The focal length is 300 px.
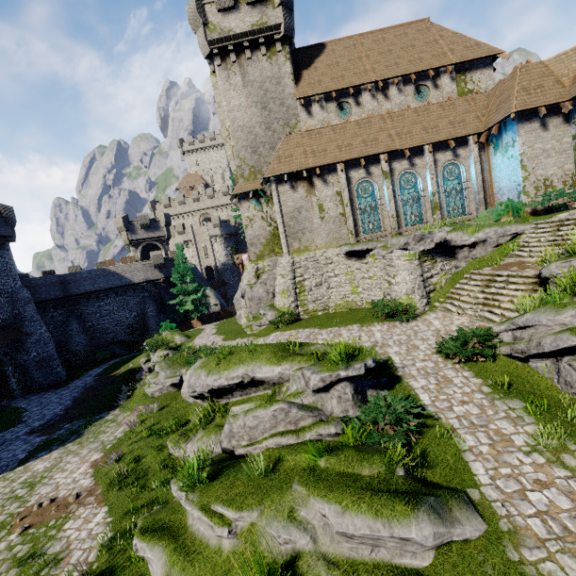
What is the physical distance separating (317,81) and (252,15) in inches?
257

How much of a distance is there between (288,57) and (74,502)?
29.4 m

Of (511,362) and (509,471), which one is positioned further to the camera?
(511,362)

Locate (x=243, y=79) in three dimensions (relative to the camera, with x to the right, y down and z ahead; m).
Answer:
(-3.45, -16.27, 23.66)

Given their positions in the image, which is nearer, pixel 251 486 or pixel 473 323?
pixel 251 486

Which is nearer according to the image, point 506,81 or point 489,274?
point 489,274

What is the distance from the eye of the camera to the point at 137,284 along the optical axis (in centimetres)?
3844

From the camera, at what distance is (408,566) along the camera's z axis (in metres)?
4.81

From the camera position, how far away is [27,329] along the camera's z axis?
28315 mm

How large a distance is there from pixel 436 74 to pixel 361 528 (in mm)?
28877

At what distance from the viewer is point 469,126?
20.3 metres

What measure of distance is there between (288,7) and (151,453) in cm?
3014

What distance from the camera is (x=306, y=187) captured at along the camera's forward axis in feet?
70.4

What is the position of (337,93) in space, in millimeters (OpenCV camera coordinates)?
(3891, -15066, 23399)

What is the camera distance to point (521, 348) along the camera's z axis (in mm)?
9251

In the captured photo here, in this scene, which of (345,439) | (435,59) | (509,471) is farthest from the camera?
(435,59)

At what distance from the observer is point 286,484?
6223mm

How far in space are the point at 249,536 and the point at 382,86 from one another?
88.8 ft

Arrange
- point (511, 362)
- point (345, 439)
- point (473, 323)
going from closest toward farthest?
point (345, 439), point (511, 362), point (473, 323)

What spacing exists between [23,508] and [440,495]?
14.7m

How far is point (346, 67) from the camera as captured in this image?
78.3ft

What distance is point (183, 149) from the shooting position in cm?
7074

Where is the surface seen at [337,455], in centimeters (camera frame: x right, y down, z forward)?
(108, 371, 663)
